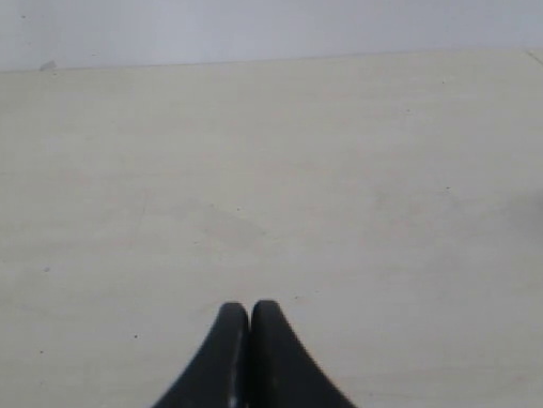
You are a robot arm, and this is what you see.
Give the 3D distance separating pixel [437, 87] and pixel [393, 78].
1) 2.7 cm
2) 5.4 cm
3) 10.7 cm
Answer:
2
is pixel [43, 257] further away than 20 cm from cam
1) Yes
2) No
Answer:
1
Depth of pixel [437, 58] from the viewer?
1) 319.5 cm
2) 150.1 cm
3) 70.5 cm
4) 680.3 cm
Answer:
3
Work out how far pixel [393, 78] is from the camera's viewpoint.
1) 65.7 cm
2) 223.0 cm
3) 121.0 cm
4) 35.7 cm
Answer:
1
